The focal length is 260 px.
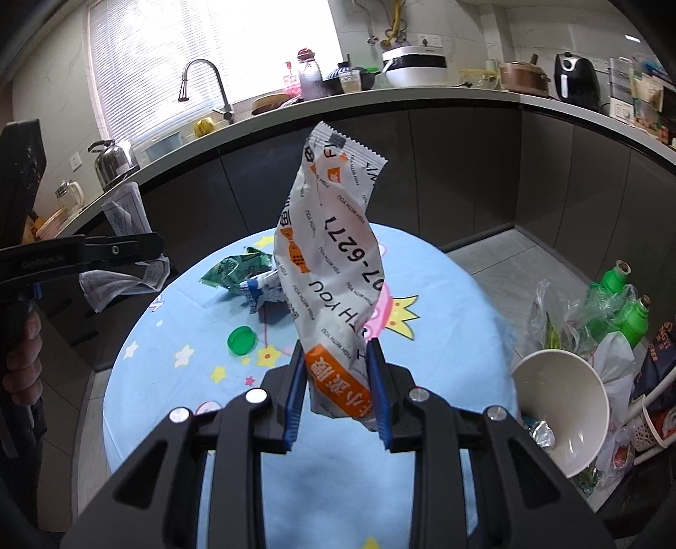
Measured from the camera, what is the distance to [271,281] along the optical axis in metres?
0.288

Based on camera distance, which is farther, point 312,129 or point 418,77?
point 418,77

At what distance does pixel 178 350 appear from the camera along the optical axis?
0.304m

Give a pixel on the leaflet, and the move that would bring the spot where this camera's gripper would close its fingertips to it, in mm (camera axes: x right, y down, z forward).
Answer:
(122, 211), offset (-147, -83, -4)

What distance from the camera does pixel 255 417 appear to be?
0.068 m

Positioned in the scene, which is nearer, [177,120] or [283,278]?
[283,278]

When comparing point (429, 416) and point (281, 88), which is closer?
point (429, 416)

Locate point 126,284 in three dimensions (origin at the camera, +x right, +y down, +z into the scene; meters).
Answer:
(-0.137, 0.002, 0.126)

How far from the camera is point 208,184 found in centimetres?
73.7

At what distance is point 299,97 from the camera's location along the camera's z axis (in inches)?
30.45

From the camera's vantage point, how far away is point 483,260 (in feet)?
3.705

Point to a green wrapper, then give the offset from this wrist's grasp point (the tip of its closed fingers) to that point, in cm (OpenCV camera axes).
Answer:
[236, 270], offset (-13.6, -5.0, 19.6)

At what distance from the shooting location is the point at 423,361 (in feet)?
0.755

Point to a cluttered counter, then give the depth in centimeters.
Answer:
[380,101], 72.2 centimeters

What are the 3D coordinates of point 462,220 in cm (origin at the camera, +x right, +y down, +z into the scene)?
(59.2, -29.1, 113.2)

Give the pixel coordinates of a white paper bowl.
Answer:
[562, 405]

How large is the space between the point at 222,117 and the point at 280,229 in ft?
4.286

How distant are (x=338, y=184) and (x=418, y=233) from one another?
3.519 feet

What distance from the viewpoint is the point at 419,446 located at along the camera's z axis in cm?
6.2

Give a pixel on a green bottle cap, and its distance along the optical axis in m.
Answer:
(241, 340), 0.297 m

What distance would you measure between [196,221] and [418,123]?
2.869ft

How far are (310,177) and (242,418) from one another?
91mm
